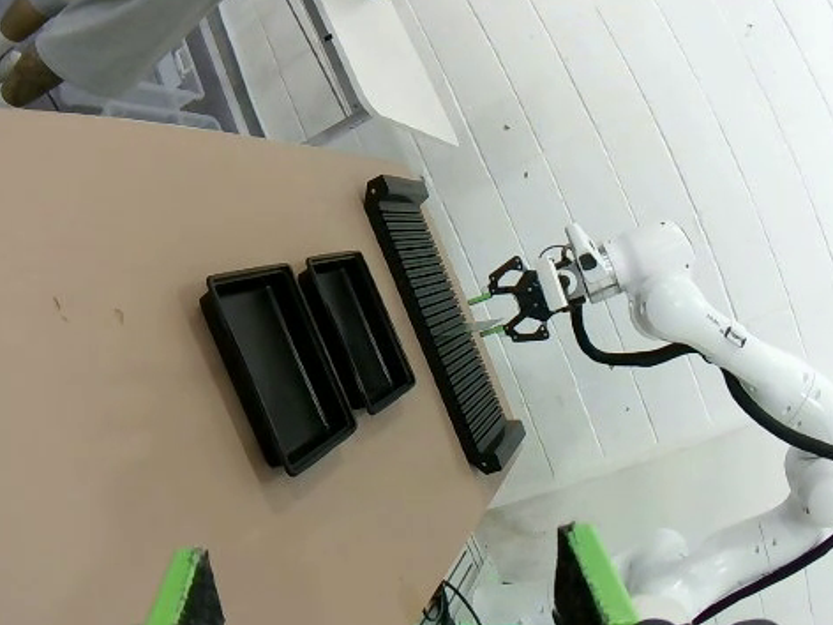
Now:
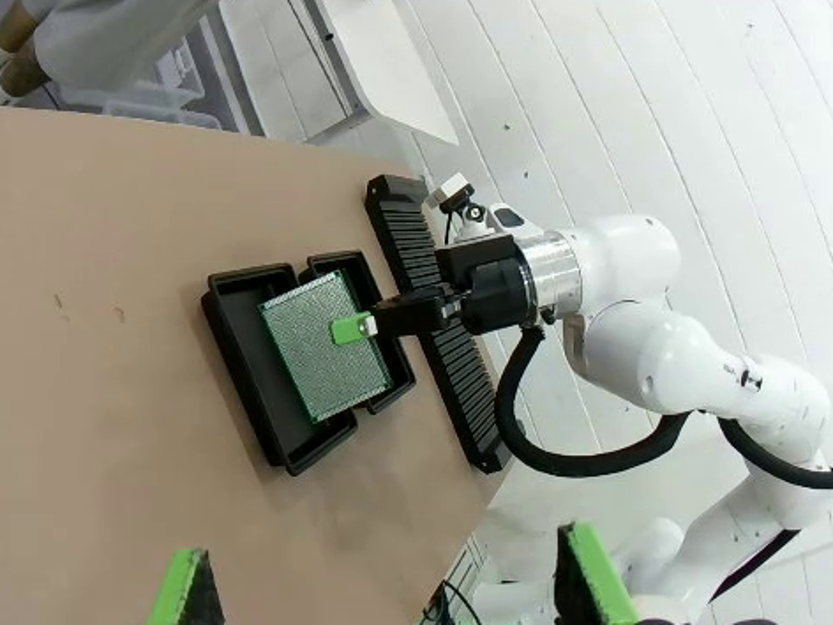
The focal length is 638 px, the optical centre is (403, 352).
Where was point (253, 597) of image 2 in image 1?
[252, 598]
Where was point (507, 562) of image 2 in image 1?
[507, 563]
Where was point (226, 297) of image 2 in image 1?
[226, 298]
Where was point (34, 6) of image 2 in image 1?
[40, 2]
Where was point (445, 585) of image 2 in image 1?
[445, 585]
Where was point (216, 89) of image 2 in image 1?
[215, 90]
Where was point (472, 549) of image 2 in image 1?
[472, 550]
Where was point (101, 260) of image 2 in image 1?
[100, 261]
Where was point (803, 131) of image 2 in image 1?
[803, 131]
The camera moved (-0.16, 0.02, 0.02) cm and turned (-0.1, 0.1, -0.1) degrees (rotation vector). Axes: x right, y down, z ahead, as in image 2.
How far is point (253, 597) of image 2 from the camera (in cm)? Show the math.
In image 1: (252, 598)
Lens distortion: too large to triangulate
Estimated depth ≈ 48.2 cm
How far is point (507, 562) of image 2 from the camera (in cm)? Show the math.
In image 1: (507, 563)
Lens distortion: too large to triangulate
Estimated depth ≈ 218.5 cm
